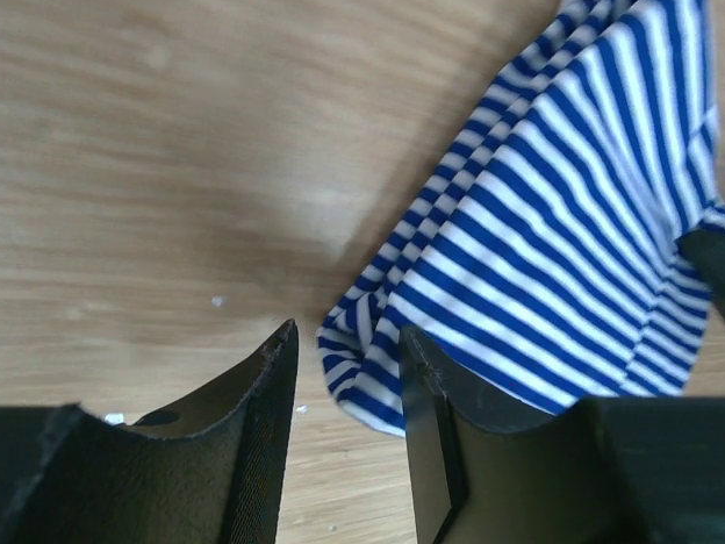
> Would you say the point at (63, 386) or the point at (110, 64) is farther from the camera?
point at (63, 386)
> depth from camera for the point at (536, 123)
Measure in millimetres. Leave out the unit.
146
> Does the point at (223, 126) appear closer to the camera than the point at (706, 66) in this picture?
yep
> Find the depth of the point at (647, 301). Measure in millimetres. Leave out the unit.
230
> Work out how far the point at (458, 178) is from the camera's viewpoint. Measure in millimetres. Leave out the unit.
157
